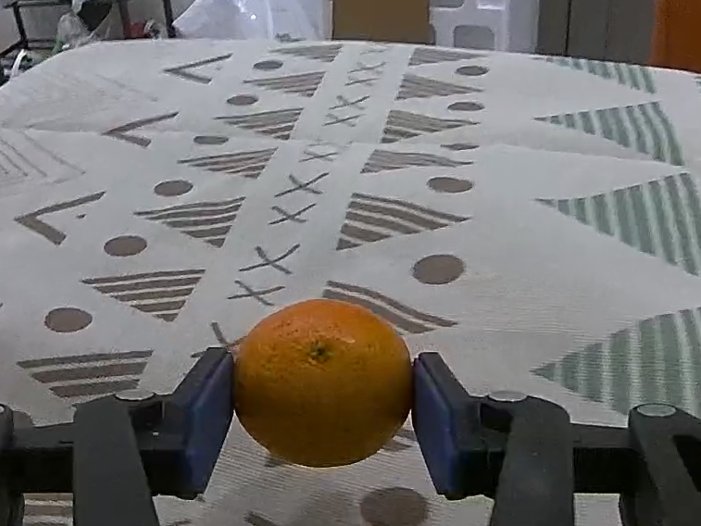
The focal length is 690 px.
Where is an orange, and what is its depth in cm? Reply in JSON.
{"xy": [324, 392], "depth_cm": 12.1}
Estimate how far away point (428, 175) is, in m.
0.288
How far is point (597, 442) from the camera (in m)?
0.089
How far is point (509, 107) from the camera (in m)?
0.349
